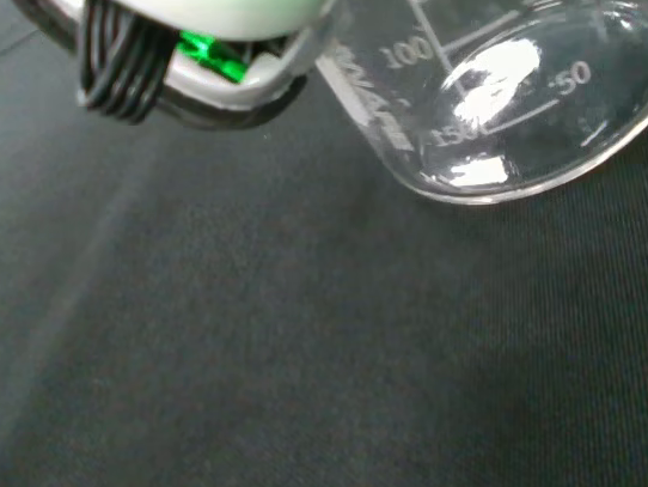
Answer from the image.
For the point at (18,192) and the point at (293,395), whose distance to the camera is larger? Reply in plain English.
Probably the point at (18,192).
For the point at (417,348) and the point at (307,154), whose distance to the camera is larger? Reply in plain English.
Probably the point at (307,154).
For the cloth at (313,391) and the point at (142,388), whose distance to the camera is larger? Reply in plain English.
Probably the point at (142,388).
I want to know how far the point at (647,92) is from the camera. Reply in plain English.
About 12.8 centimeters from the camera.
